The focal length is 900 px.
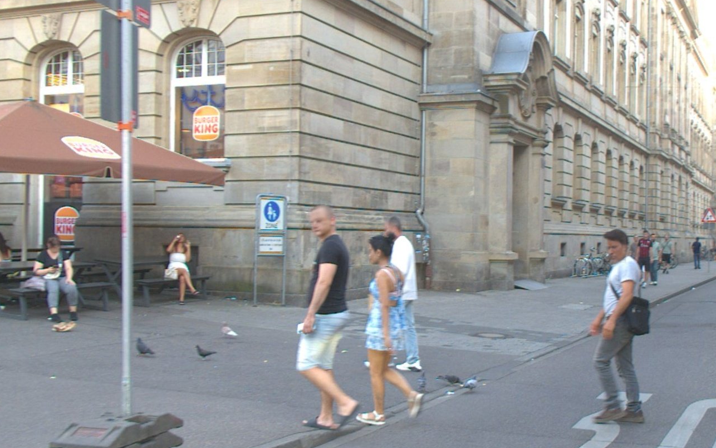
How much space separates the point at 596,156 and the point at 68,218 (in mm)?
26195

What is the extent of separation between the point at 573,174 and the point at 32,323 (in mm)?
27830

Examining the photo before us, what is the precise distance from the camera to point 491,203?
2434 centimetres

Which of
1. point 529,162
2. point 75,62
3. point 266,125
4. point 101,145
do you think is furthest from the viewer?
point 529,162

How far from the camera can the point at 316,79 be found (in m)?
18.8

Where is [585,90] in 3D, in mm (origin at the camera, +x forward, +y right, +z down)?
(38304, 9813, -5489)

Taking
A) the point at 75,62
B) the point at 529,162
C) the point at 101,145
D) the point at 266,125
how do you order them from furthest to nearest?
the point at 529,162, the point at 75,62, the point at 266,125, the point at 101,145

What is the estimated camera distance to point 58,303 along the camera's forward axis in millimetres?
14234

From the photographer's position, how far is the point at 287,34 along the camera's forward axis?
60.7 ft

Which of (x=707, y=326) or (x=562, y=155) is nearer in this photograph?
(x=707, y=326)

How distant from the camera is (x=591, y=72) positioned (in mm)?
39047

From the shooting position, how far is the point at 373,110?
21271mm

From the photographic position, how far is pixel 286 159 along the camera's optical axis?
18.5 m

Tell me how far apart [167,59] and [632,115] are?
3376cm

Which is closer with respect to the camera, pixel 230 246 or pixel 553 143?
pixel 230 246

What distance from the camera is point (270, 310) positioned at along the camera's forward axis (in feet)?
55.0

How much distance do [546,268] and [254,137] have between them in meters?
12.2

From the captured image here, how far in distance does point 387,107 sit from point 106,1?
16817mm

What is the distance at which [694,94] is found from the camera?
7773cm

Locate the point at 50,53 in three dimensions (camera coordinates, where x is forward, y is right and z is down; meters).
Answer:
(21.69, -7.18, -3.79)

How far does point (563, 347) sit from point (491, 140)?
11.1 metres

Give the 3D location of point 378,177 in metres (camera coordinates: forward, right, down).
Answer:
(21.51, 0.49, -1.06)

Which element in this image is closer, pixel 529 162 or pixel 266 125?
pixel 266 125
